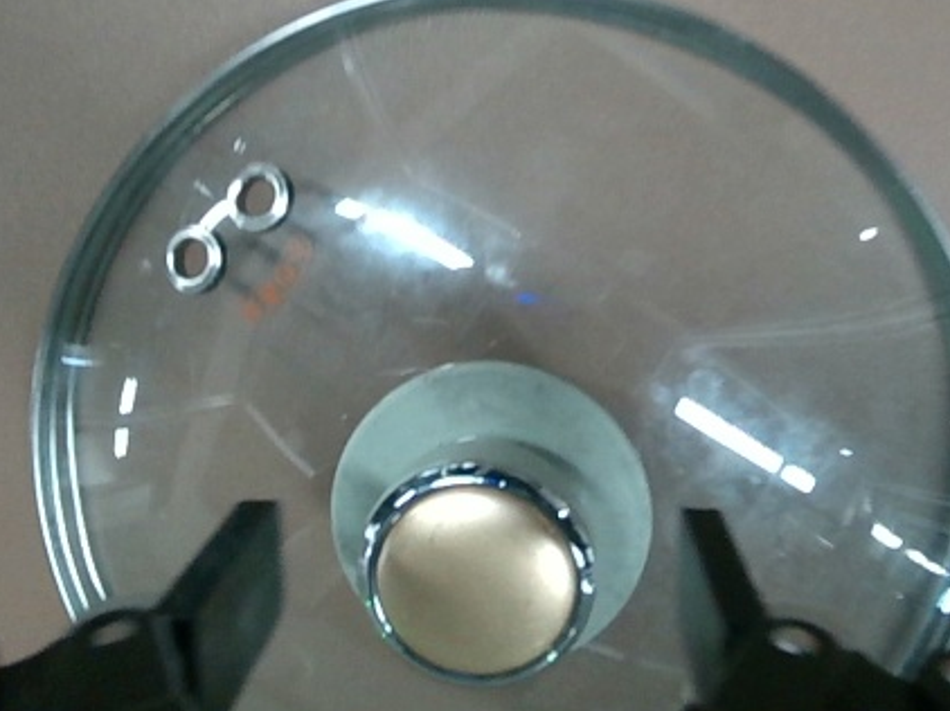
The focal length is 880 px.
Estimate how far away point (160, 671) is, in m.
0.101
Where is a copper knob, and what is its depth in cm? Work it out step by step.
Pixel: (478, 574)
Endpoints: (368, 572), (588, 572)
Size in pixels = 588 - 368 = 220 px
Actual size ≈ 4.2 cm
Distance = focal length * actual size / size in pixels = 880 * 4.2 / 220 = 16.8 cm
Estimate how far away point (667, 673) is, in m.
0.231
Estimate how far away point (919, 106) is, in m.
0.210
